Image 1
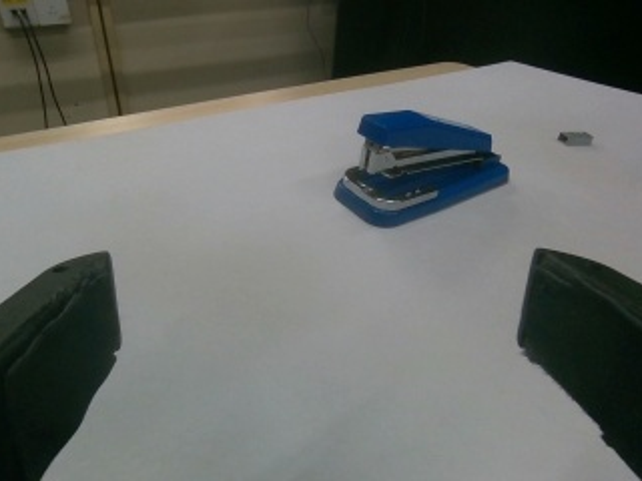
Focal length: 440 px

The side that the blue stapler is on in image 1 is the right.
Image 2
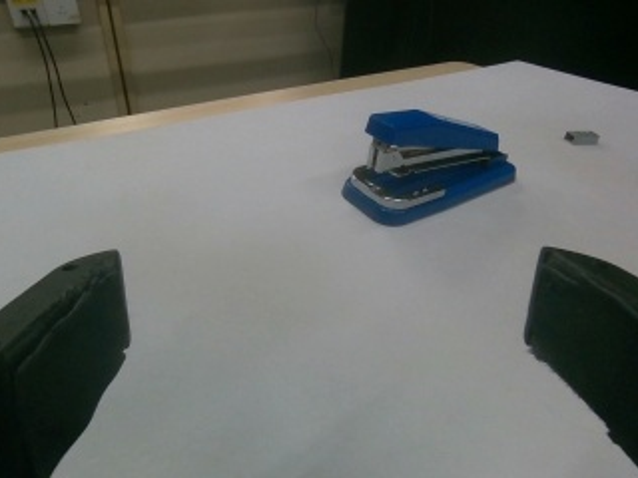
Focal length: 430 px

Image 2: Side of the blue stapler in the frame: right.
